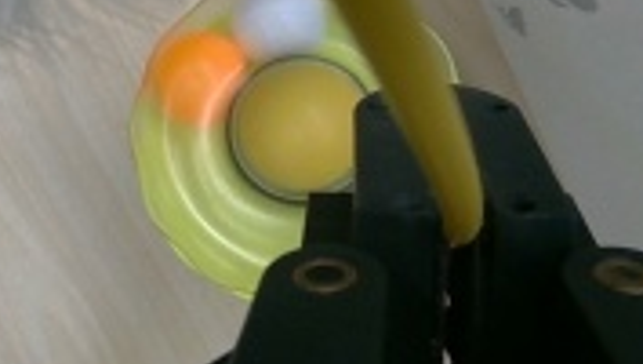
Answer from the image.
how much farther the surface at <96, 63> is than the surface at <365, 220>: 208 mm
the surface at <488, 78> depth: 315 mm
the surface at <9, 20> depth estimate: 284 mm
distance camera to the surface at <70, 121>: 291 mm
the surface at <325, 267> depth from viewpoint: 76 mm
the surface at <114, 56> camera range: 291 mm
